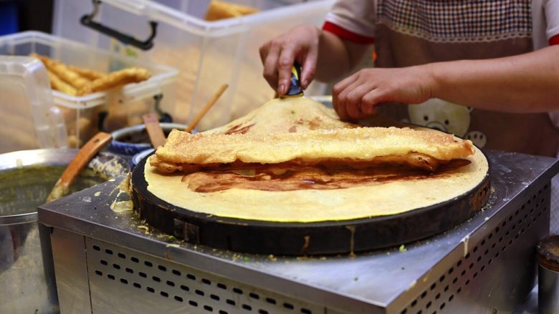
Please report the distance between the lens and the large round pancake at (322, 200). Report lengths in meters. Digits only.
1.064
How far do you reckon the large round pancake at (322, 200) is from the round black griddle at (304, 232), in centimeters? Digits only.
6.6
